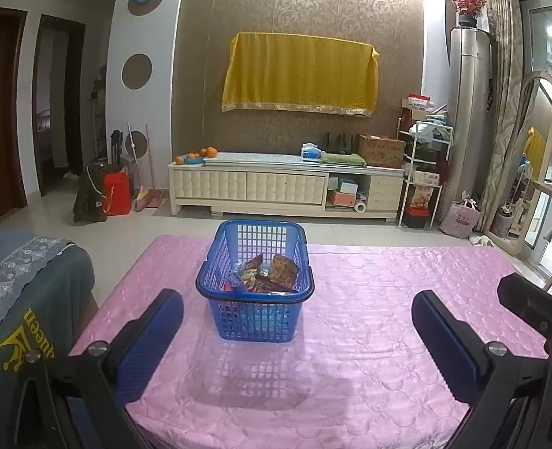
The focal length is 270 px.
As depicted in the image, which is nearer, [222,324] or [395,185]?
[222,324]

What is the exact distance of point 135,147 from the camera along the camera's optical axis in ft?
6.356

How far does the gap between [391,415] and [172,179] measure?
1.814 metres

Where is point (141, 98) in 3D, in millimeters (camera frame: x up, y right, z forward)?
(977, -1090, 1784)

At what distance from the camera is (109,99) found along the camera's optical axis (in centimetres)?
176.0

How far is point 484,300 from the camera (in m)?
0.488

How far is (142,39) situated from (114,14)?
42.5 cm

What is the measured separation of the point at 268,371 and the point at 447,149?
190.4 cm

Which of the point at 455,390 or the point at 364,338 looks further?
the point at 364,338

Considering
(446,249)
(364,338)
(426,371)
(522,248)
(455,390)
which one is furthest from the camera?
(522,248)

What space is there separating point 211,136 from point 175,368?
1.895 metres

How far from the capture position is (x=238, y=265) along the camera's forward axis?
1.950 feet

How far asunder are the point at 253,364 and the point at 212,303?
0.383 feet

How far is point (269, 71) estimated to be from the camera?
5.561ft

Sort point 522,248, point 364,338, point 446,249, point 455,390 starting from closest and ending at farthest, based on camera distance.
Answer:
1. point 455,390
2. point 364,338
3. point 446,249
4. point 522,248

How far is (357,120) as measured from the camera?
1.906m

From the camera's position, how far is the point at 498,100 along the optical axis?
1.372 metres

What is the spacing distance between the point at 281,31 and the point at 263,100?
57.0 cm

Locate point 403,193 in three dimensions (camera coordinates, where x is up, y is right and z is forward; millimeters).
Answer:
(221, 931, 1811)

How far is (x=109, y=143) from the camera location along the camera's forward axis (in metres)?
1.891

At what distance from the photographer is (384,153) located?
68.77 inches

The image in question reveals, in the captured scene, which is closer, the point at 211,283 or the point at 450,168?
the point at 211,283

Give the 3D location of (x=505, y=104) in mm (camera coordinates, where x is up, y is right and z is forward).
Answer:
(885, 1709, 1323)
